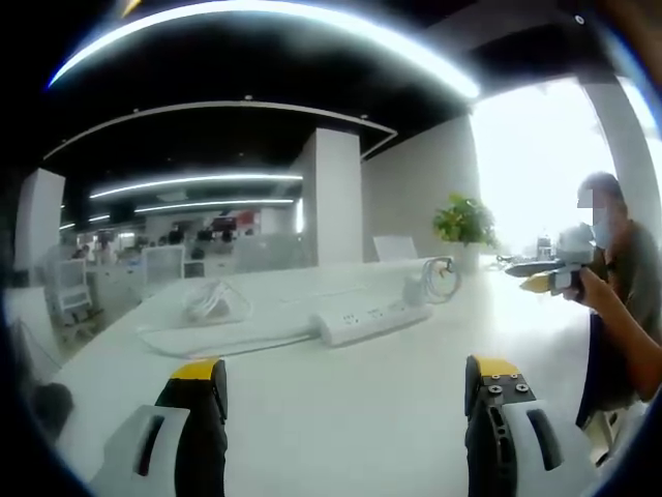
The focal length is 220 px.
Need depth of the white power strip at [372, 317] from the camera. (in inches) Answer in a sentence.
The camera sees the white power strip at [372, 317] at a depth of 12.8 in.
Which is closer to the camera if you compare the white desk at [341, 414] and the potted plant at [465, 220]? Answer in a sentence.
Between the white desk at [341, 414] and the potted plant at [465, 220], the one that comes first in depth is the white desk.
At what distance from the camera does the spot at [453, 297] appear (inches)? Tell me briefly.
The spot at [453, 297] is at a depth of 18.9 in.
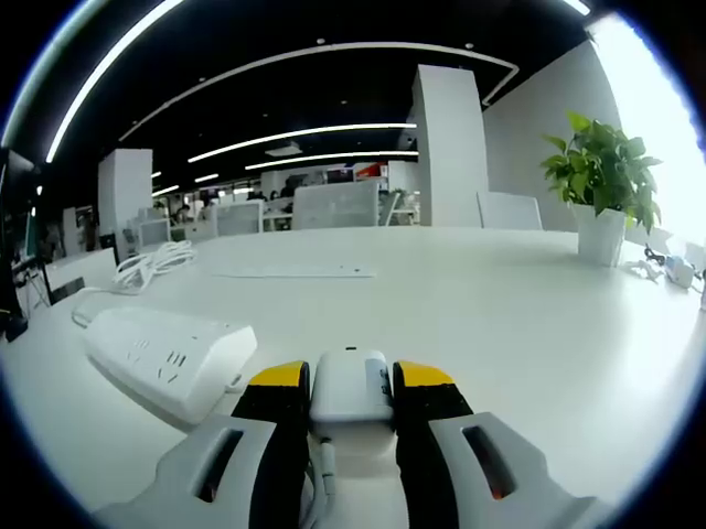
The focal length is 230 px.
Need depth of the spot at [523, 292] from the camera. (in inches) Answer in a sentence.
The camera sees the spot at [523, 292] at a depth of 9.3 in.
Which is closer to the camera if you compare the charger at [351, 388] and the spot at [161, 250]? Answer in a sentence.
Between the charger at [351, 388] and the spot at [161, 250], the one that comes first in depth is the charger at [351, 388].
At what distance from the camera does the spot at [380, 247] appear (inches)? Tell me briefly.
The spot at [380, 247] is at a depth of 20.9 in.
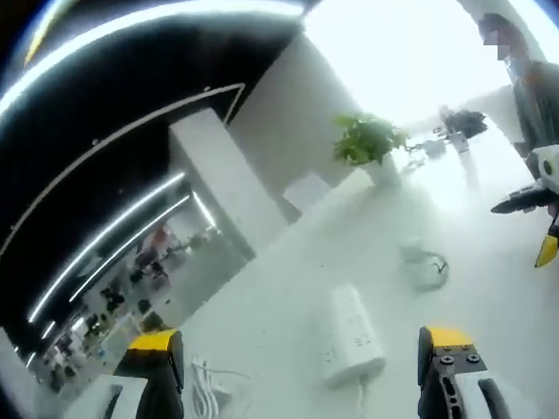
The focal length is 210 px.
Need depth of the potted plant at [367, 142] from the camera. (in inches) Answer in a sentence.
The camera sees the potted plant at [367, 142] at a depth of 30.8 in.
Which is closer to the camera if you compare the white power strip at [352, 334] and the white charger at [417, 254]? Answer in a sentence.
Between the white power strip at [352, 334] and the white charger at [417, 254], the one that comes first in depth is the white power strip.
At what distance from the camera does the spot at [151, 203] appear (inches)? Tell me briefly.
The spot at [151, 203] is at a depth of 155.3 in.
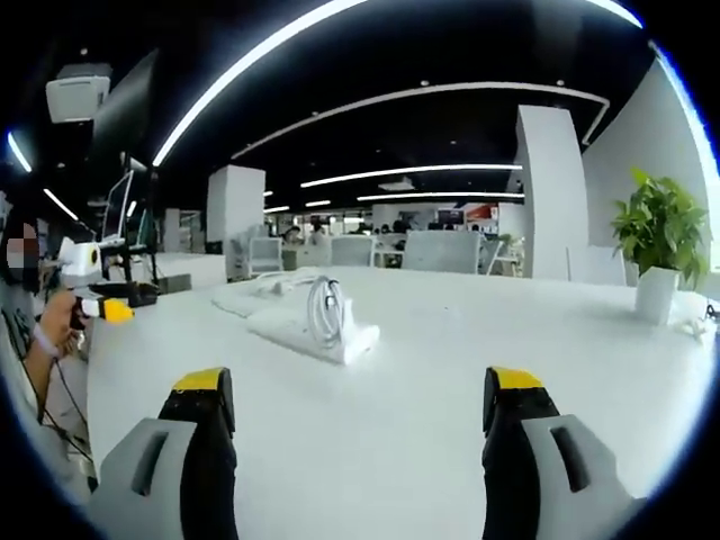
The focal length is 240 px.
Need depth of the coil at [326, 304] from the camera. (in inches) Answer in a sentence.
The camera sees the coil at [326, 304] at a depth of 9.6 in.
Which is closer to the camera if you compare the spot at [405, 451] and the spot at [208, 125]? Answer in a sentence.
Between the spot at [405, 451] and the spot at [208, 125], the one that comes first in depth is the spot at [405, 451].
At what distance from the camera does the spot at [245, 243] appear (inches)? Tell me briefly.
The spot at [245, 243] is at a depth of 139.9 in.
